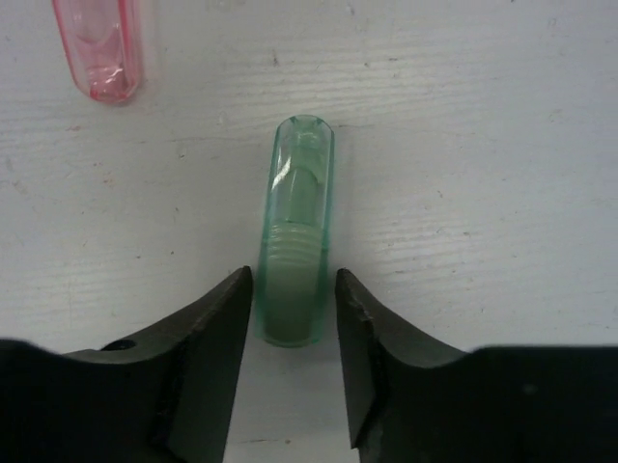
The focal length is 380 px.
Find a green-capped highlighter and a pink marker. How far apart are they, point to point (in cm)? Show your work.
Green-capped highlighter: at (293, 275), depth ~ 13.7 cm
Pink marker: at (99, 29), depth ~ 12.6 cm
Difference across the image ~ 10.6 cm
Depth difference = 13.7 - 12.6 = 1.1 cm
Straight-line distance = sqrt(difference across the image**2 + depth difference**2) = sqrt(10.6**2 + 1.1**2) = 10.7 cm
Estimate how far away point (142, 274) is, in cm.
15.1
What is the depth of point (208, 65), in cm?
13.2
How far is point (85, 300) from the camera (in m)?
0.154
